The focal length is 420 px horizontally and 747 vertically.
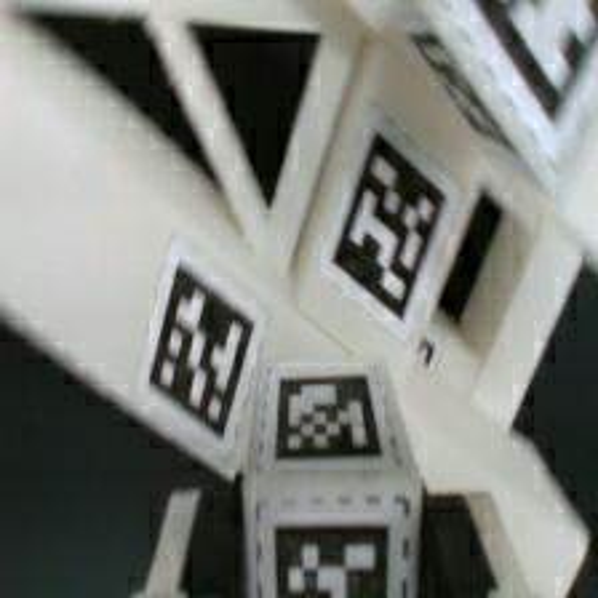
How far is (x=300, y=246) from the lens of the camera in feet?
0.357

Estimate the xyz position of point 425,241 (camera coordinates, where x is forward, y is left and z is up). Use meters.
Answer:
(0.102, -0.030, 0.007)

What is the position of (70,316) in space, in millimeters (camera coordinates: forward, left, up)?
(102, 56, -3)

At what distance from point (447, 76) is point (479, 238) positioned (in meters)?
0.138

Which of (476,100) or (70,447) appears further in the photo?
(70,447)

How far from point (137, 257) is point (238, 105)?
3.80 inches

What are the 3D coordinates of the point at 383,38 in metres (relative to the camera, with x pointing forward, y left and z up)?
(0.093, -0.018, 0.032)

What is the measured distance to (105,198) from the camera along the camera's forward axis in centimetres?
9.8

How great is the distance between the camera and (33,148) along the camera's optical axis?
0.312ft

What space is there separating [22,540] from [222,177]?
198 millimetres

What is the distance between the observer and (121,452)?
8.50 inches

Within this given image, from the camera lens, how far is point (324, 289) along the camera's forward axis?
104 mm

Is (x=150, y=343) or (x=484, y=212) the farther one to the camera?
(x=484, y=212)

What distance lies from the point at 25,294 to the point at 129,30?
0.100 meters

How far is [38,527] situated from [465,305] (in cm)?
23.3

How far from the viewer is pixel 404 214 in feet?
0.331

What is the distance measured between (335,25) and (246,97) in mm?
92

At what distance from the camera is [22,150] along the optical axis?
0.312 ft

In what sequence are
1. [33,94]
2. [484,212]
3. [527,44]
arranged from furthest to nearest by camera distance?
[484,212] → [33,94] → [527,44]

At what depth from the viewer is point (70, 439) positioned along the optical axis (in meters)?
0.216

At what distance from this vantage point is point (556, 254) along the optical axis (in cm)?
17.9

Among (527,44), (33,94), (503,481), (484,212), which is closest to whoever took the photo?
(527,44)

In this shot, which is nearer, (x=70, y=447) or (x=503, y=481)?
(x=503, y=481)
